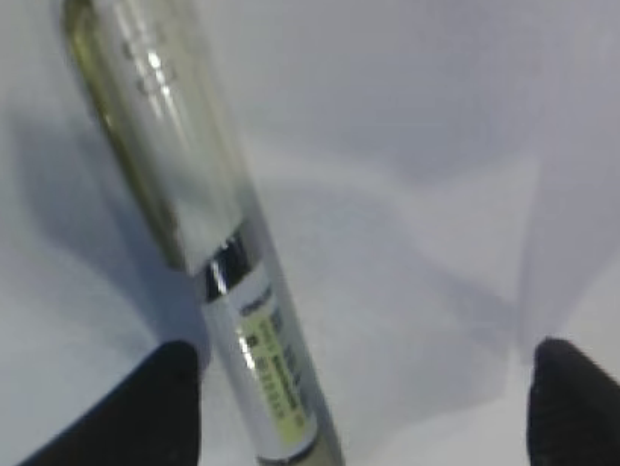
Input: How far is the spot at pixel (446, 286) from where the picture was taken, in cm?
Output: About 12.2 cm
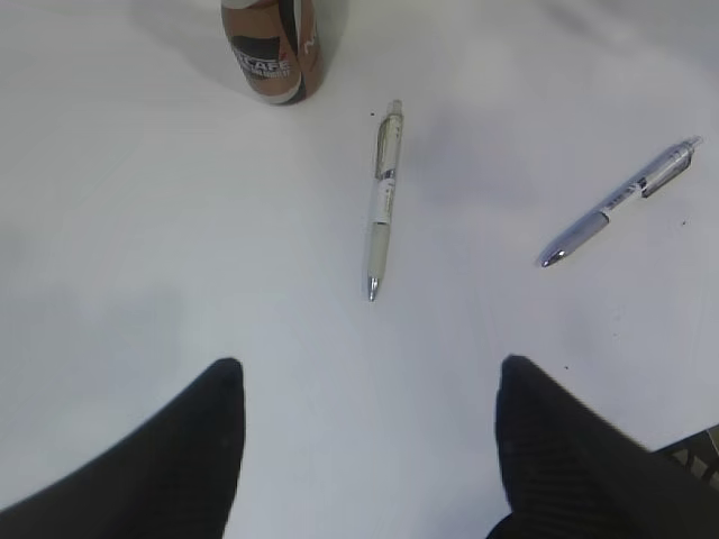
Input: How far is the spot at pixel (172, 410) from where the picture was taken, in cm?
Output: About 9.4 cm
